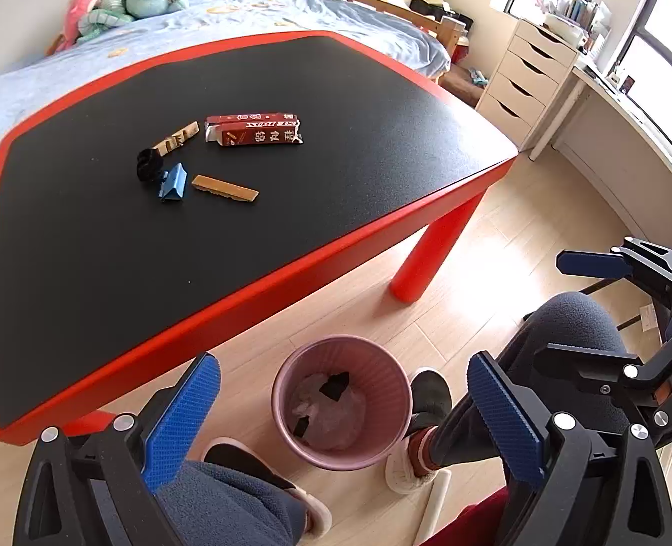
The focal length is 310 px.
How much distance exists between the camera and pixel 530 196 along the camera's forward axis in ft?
3.74

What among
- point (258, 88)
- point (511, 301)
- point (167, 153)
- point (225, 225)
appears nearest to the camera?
point (225, 225)

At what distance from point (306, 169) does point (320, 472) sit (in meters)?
0.56

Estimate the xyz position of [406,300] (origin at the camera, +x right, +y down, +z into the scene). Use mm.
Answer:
(172, 67, 744)

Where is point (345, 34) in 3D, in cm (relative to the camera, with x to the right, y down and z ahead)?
(2.0, -66.7, 67.3)

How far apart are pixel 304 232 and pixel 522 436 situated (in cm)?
19.7

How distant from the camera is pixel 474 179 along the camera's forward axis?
313mm

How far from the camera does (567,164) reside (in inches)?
57.61

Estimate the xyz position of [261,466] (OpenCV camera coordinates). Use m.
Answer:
(-0.142, 0.361, 0.482)

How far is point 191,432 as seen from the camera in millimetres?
82

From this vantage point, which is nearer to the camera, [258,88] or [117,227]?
[117,227]

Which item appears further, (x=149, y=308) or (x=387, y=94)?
(x=387, y=94)

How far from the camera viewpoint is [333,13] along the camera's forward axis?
2.951ft

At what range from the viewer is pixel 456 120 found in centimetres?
37.8

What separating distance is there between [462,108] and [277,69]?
292 millimetres

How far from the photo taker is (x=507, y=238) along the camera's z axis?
0.96 metres

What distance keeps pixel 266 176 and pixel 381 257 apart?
592 mm

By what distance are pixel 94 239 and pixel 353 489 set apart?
2.006 feet

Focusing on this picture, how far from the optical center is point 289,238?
22.5 cm

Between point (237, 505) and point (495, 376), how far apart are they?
0.18 metres

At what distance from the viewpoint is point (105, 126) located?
0.27 metres

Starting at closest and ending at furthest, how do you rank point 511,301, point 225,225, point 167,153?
point 225,225 < point 167,153 < point 511,301

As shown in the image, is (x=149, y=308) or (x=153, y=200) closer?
(x=149, y=308)
